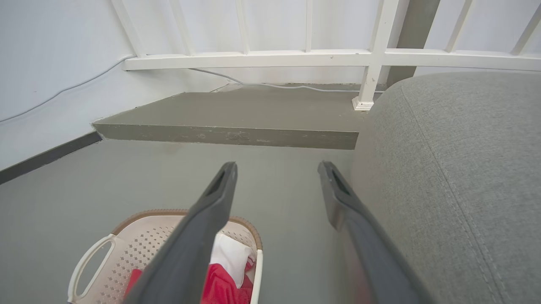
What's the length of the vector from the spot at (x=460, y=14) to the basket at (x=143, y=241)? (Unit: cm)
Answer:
Somewhere around 93.7 cm.
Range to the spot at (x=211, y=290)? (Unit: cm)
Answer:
31.0 cm or so.
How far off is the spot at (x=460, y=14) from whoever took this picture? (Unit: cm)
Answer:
About 51.2 cm from the camera.
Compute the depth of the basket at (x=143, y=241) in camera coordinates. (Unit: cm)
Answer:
It's roughly 41.4 cm from the lens.
